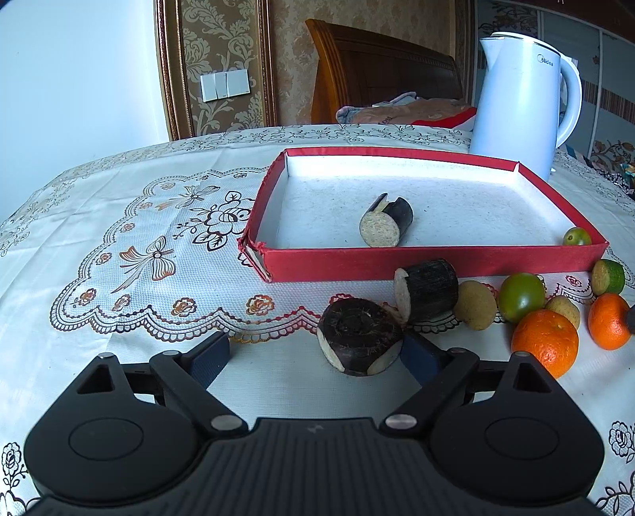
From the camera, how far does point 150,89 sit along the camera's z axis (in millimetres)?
651

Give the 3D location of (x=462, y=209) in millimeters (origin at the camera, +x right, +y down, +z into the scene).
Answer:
(151, -56, 275)

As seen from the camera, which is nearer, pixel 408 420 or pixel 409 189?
pixel 408 420

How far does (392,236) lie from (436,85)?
2.10 meters

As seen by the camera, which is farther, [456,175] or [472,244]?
[456,175]

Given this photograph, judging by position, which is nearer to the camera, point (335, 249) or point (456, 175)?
point (335, 249)

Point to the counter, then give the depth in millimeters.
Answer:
[119,191], 360 millimeters

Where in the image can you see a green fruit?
(578, 237)

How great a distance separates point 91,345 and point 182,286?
0.266 feet

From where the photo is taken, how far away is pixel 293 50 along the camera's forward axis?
0.96m

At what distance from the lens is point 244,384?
0.14 m

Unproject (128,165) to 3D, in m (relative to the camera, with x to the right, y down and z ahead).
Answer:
(-0.347, -0.184, 0.455)

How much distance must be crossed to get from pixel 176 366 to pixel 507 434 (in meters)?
0.09

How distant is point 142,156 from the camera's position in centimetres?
49.9

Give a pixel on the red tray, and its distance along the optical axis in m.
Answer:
[344, 263], 0.181 m

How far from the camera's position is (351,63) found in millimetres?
1074

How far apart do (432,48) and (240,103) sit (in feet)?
6.02

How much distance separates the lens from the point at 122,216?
0.960ft

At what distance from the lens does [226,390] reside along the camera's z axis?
13.8cm

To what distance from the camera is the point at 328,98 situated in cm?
108.1
